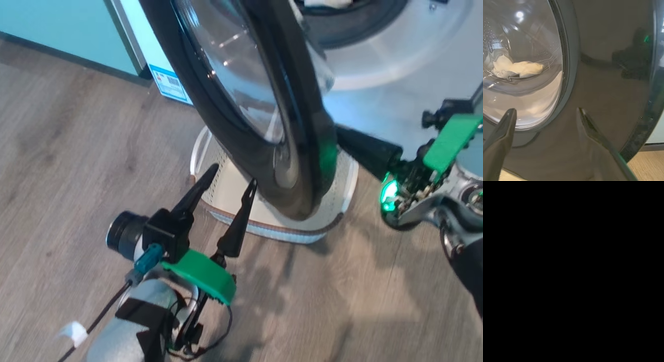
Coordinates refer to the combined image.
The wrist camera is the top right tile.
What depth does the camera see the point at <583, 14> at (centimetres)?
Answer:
~10.3 centimetres.
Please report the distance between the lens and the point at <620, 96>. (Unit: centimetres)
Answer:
~11.2 centimetres.
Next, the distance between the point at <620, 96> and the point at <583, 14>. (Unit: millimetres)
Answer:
~61 millimetres.
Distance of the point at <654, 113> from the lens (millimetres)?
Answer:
~105 millimetres.
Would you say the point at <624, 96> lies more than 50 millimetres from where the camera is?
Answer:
Yes.
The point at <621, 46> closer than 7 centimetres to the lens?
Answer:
No.
